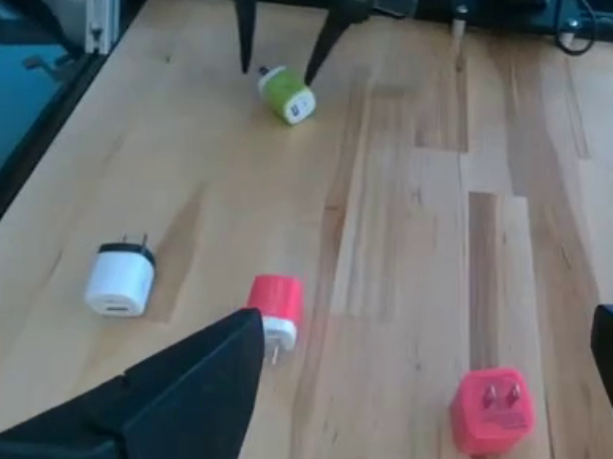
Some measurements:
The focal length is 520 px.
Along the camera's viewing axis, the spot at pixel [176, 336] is 318 millimeters out.
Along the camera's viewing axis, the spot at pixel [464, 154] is 395 millimeters out.
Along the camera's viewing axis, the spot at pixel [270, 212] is 370 millimeters out.
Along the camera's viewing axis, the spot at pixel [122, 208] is 379 millimeters out.
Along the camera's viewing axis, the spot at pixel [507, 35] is 487 millimeters out.
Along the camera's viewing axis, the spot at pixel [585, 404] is 273 millimeters out.
